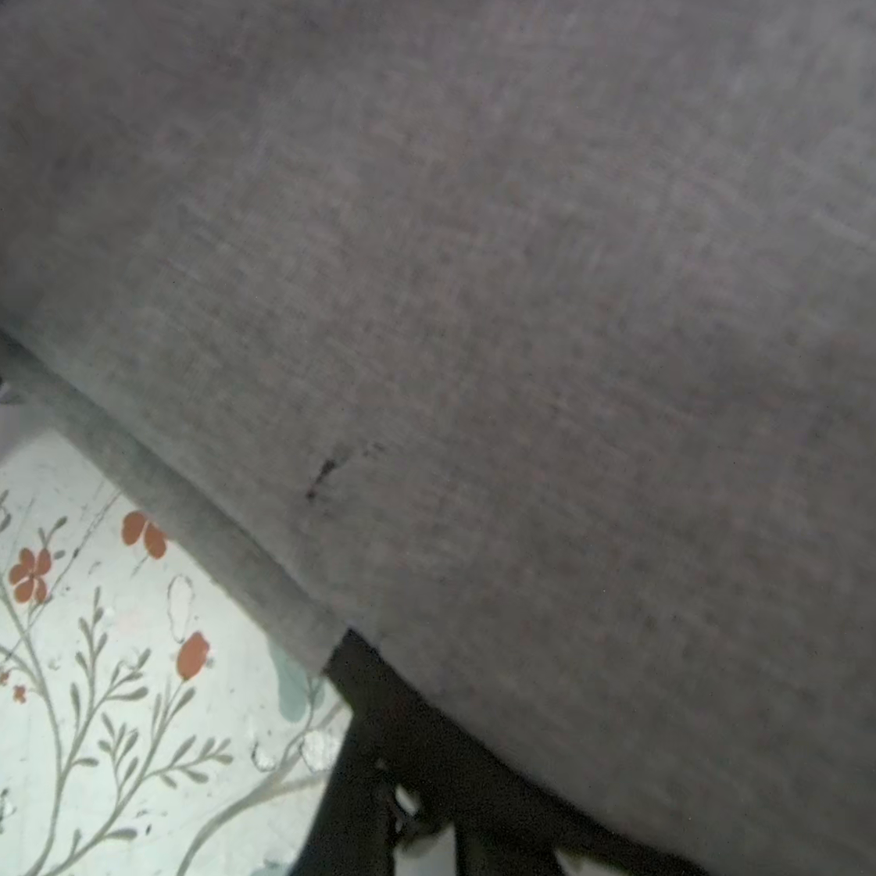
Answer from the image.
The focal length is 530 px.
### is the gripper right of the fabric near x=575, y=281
no

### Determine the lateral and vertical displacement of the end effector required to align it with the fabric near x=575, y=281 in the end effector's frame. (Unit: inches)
right 0.8 / up 2.8

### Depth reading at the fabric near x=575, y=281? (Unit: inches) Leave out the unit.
2.9

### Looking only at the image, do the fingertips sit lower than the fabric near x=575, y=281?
yes

